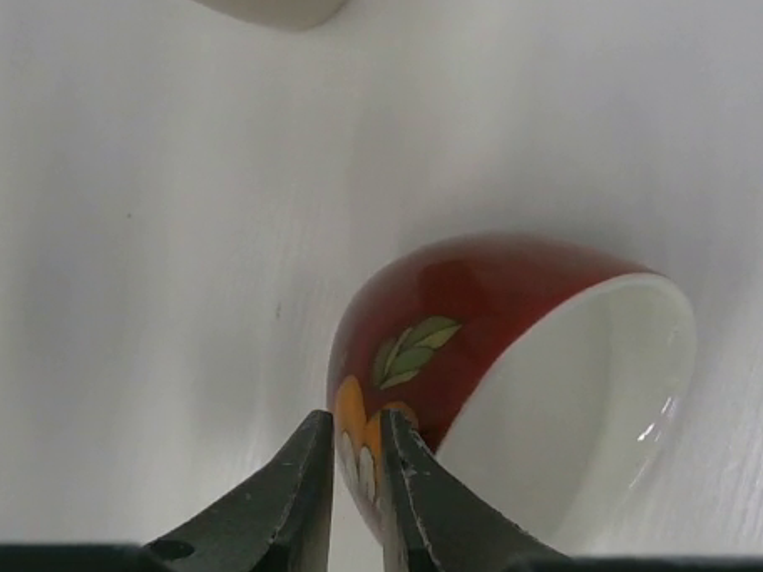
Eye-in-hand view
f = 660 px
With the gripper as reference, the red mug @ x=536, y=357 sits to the right.
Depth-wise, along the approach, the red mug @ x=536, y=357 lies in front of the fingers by 70 mm.
